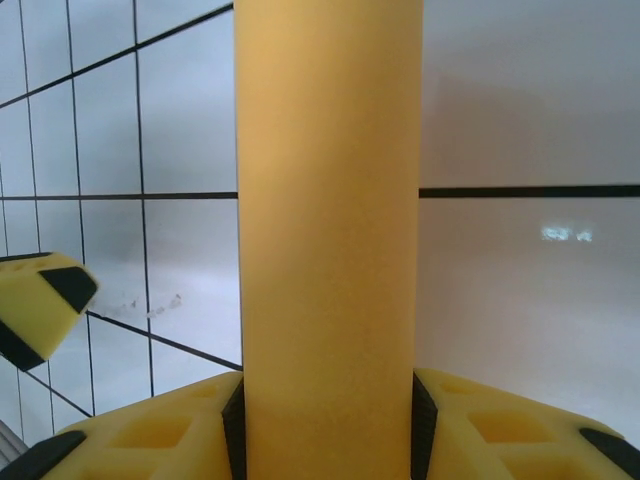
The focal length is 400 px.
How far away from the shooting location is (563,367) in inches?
5.17

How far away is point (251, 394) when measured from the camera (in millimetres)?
68

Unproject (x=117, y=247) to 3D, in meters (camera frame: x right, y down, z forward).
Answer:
(-0.156, 0.002, 0.304)

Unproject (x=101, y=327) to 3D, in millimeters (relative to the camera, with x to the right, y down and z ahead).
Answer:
(-185, 71, 332)

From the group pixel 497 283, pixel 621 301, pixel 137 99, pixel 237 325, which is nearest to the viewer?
pixel 621 301

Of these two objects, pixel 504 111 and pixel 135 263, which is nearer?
pixel 504 111

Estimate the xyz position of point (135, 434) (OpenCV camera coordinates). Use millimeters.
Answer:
(-32, 33, 68)

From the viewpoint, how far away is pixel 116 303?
0.313 m

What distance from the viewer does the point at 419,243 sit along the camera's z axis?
0.520 feet

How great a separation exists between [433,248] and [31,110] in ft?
1.370

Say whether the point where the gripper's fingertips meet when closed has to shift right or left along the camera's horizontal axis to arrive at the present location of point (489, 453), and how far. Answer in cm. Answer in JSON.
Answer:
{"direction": "right", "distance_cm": 2.3}

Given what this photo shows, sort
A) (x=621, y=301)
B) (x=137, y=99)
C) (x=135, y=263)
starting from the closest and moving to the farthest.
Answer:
(x=621, y=301), (x=137, y=99), (x=135, y=263)

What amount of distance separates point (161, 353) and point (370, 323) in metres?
0.257

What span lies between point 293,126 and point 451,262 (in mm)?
109

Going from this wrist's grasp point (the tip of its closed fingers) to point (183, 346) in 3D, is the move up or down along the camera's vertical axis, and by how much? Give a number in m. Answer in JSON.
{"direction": "down", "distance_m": 0.034}

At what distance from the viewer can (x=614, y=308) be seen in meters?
0.122

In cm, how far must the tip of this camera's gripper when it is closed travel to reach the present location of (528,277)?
8.5

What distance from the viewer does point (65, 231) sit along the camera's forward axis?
0.359m

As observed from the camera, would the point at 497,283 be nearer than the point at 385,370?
No

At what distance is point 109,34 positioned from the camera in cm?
28.3

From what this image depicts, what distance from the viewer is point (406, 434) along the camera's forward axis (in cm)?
7.4

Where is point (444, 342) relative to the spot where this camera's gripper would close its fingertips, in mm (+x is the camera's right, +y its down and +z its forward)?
(47, 4, 62)

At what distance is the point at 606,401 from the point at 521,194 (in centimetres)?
7.2

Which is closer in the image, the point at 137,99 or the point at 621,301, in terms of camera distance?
the point at 621,301

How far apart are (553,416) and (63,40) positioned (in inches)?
16.37

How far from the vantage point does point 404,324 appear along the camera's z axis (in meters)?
0.065
